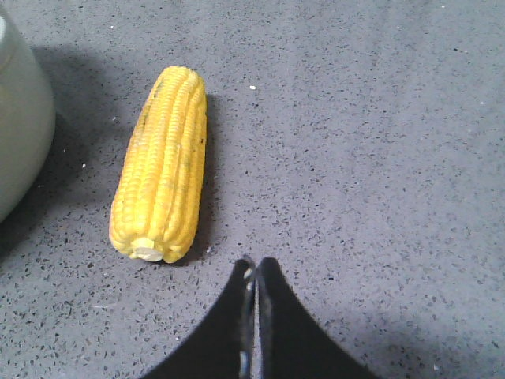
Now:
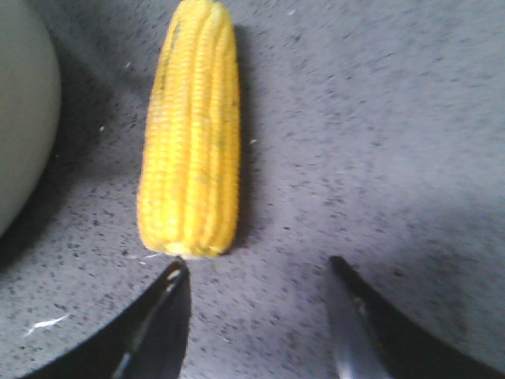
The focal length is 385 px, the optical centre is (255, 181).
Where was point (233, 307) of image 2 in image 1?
[188, 310]
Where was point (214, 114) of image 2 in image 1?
[184, 143]
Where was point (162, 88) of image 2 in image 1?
[143, 124]
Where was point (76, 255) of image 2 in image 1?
[42, 268]
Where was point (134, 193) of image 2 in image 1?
[106, 215]
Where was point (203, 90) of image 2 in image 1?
[176, 125]
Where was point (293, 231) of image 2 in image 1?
[244, 246]
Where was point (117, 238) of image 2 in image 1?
[85, 253]
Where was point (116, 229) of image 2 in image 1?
[85, 245]
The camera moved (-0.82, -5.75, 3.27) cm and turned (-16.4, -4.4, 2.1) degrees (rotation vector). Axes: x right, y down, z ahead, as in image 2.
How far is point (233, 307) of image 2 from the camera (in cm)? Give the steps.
Match in image 1: (188, 310)
Lens distortion: small
With the camera's turn undone = (188, 310) rotated by (16.4, 4.4, -2.1) degrees = (223, 196)
Parallax in y = 196 - 307 = -111 px
Pixels from centre = 196 - 181 = 15 px
Depth = (focal length * move down - pixels from centre * move ahead) / parallax = (385 * (-5.75) - 15 * 3.27) / (-111) = (-2213.75 - 49.05) / (-111) = -2262.8 / (-111) = 20.4 cm
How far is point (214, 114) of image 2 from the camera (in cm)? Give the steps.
Match in image 1: (184, 143)
Lens distortion: small
With the camera's turn undone = (184, 143) rotated by (16.4, 4.4, -2.1) degrees = (207, 29)
Parallax in y = 29 - 114 = -85 px
Pixels from centre = 29 - 181 = -152 px
Depth = (focal length * move down - pixels from centre * move ahead) / parallax = (385 * (-5.75) - (-152) * 3.27) / (-85) = (-2213.75 - (-497.04)) / (-85) = -1716.71 / (-85) = 20.2 cm
